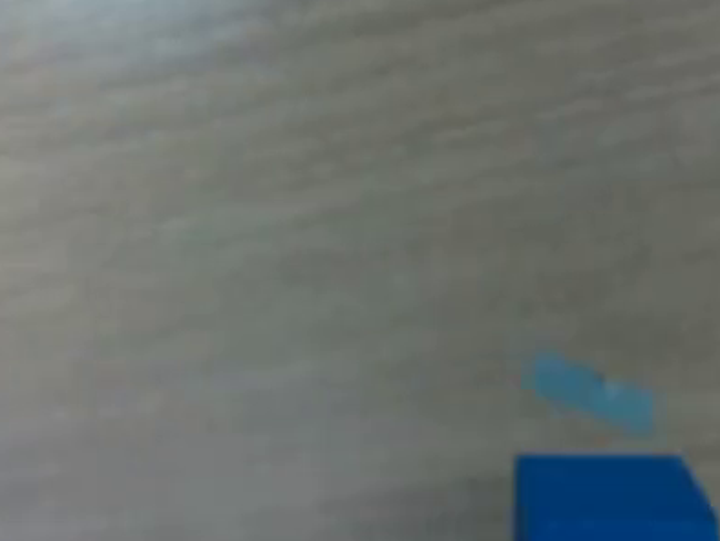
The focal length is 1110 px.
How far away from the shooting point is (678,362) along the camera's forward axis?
0.193 m

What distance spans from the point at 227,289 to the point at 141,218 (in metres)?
0.019

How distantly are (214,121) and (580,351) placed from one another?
0.075 m

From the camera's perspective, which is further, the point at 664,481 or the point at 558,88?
the point at 558,88

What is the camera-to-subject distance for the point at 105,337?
202 mm

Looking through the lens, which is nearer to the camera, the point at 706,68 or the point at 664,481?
the point at 664,481

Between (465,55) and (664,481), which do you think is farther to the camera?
(465,55)

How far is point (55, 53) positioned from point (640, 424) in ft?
0.392

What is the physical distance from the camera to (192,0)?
0.612ft

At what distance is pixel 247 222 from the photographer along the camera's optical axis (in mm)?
194

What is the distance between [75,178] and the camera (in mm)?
195

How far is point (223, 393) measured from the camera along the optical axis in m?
0.202

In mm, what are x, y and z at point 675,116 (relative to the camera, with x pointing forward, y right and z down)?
(183, 52, -26)

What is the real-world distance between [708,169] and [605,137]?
1.8cm

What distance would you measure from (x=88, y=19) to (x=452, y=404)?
3.59 inches

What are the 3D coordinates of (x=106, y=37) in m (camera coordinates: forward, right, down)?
(0.189, -0.043, -0.039)

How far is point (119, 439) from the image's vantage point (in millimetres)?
206

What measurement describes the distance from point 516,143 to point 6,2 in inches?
3.49

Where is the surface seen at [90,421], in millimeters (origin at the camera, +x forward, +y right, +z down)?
(206, -49, 27)

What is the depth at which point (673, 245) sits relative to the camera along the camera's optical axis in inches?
7.42

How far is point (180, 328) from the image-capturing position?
20.0cm
